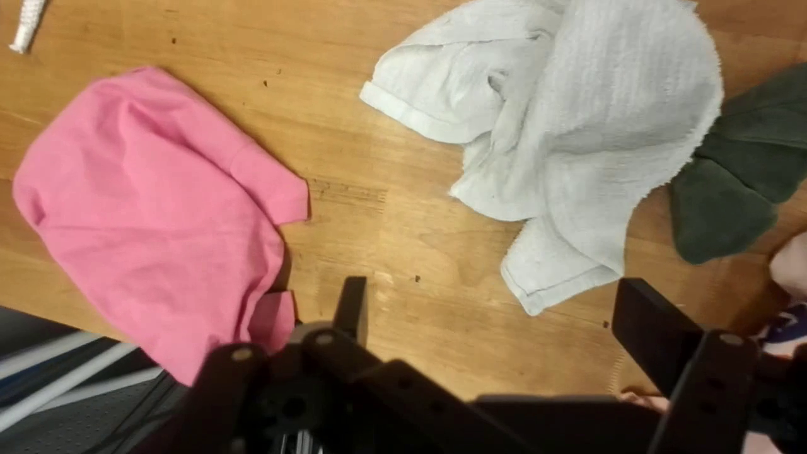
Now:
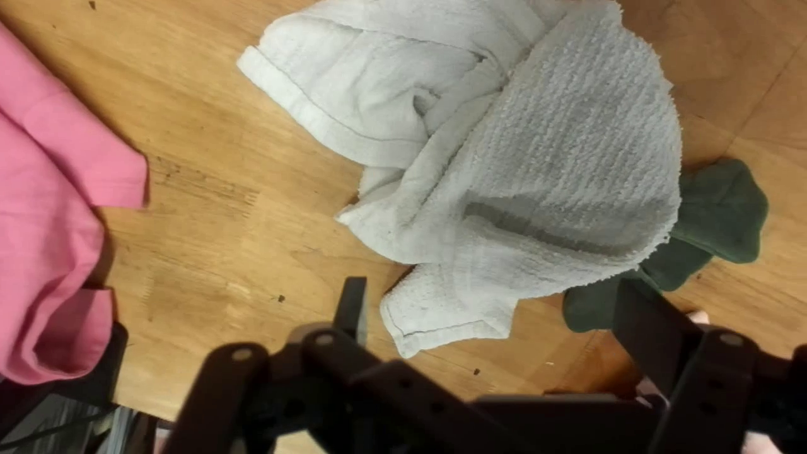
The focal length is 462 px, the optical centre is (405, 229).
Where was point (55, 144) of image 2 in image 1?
[249, 181]
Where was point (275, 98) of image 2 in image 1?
[388, 113]
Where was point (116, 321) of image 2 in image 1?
[297, 318]
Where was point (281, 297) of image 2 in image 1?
[417, 277]
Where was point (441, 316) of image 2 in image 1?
[555, 268]
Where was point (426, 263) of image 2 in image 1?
[531, 218]
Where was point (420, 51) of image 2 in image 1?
[489, 48]
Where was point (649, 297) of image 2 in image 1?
on the gripper
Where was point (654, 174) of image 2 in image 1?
[689, 63]
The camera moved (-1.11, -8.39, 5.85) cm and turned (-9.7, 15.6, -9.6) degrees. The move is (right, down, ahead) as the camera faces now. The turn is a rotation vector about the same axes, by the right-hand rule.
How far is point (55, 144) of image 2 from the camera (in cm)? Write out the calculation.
Match in image 1: (249, 181)
Lens distortion: small
Corrected for the turn = (249, 181) rotated by (9.7, -15.6, 9.6) degrees = (100, 44)
Disparity in y = 44 - 144 = -100 px
Pixels from centre = 44 - 229 = -185 px
Depth = (focal length × move down - pixels from centre × move ahead) / disparity = (462 × (-8.39) - (-185) × 5.85) / (-100) = (-3876.18 - (-1082.25)) / (-100) = -2793.93 / (-100) = 27.9 cm
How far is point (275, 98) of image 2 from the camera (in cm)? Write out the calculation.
Match in image 1: (388, 113)
Lens distortion: small
Corrected for the turn = (388, 113) rotated by (9.7, -15.6, 9.6) degrees = (282, 5)
Disparity in y = 5 - 98 = -93 px
Pixels from centre = 5 - 229 = -224 px
Depth = (focal length × move down - pixels from centre × move ahead) / disparity = (462 × (-8.39) - (-224) × 5.85) / (-93) = (-3876.18 - (-1310.4)) / (-93) = -2565.78 / (-93) = 27.6 cm
